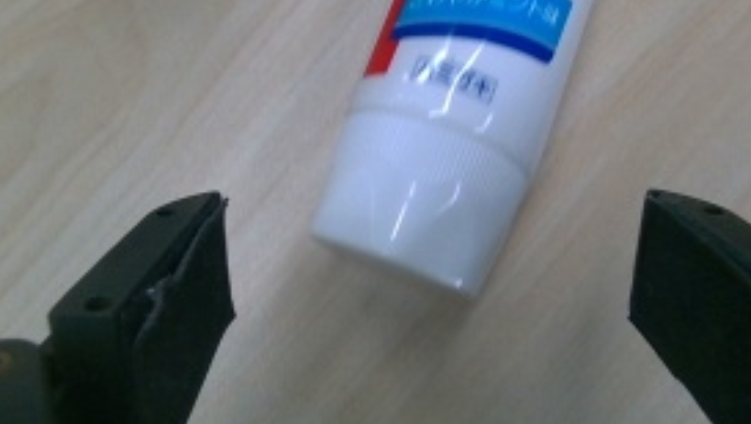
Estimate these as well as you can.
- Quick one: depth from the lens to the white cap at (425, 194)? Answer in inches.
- ~4.1 in
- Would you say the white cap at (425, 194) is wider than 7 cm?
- No
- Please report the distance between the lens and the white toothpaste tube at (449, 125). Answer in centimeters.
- ~10.5 cm
